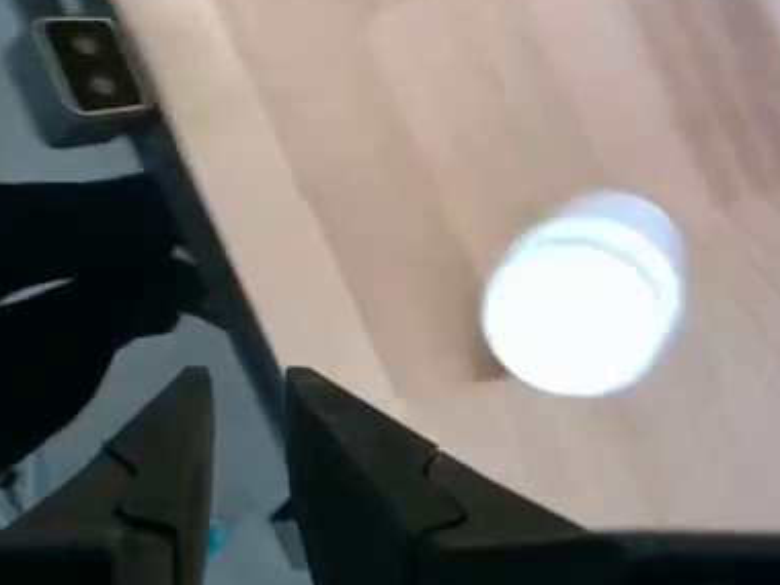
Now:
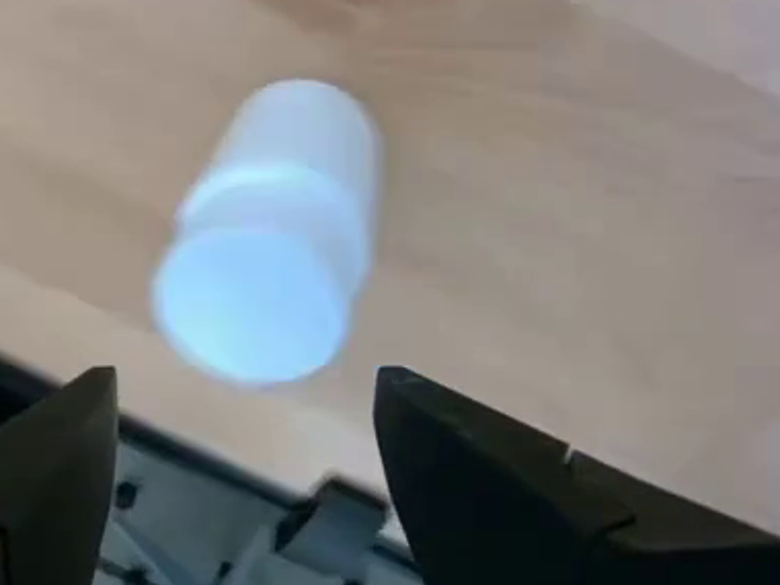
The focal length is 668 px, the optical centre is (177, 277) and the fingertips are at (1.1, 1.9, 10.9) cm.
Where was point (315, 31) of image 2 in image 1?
[701, 183]
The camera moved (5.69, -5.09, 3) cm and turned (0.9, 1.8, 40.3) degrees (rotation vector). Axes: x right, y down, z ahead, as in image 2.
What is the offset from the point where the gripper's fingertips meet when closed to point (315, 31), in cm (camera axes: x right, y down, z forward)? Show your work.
Same point in image 1: (701, 183)
Lens distortion: small
Without the rotation = (701, 183) rotated by (-0.9, -1.8, -40.3) degrees = (491, -106)
Disparity in x = 491 − 315 = 176 px
Pixels from centre = 491 − 177 = 314 px
Depth = (focal length × move right − pixels from centre × move ahead) / disparity = (668 × 5.69 − 314 × 3) / 176 = (3800.92 − 942) / 176 = 2858.92 / 176 = 16.2 cm
Right of the camera = (x − centre x) × depth / focal length = (315 − 177) × 16.2 / 668 = 3.3 cm
Down from the camera = (y − centre y) × depth / focal length = (31 − 277) × 16.2 / 668 = -6.0 cm
Offset = (right, down, depth) − fingertips = (3.3, -6.0, 16.2) − (1.1, 1.9, 10.9) = (2.2, -7.9, 5.3) cm
Between the fingers? no
